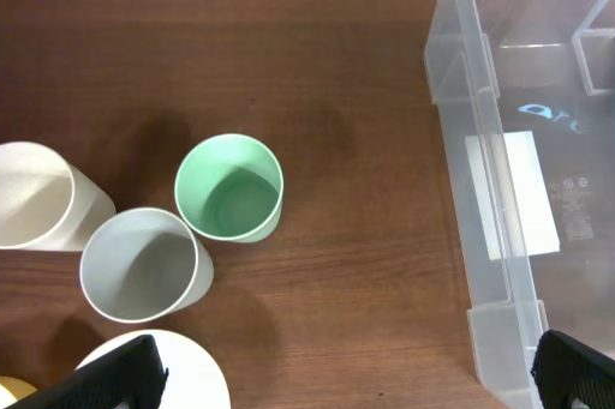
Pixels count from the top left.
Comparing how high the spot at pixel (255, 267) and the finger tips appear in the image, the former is higher.
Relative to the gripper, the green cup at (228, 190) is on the left.
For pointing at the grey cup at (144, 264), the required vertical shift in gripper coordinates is down.
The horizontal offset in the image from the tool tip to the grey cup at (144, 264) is 17.5 centimetres left.
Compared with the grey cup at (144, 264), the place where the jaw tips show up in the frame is lower.
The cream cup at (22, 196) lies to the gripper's left.
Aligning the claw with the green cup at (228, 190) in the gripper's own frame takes 11.3 centimetres left and 6.1 centimetres down.
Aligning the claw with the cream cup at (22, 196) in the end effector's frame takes 26.0 centimetres left and 4.6 centimetres down.
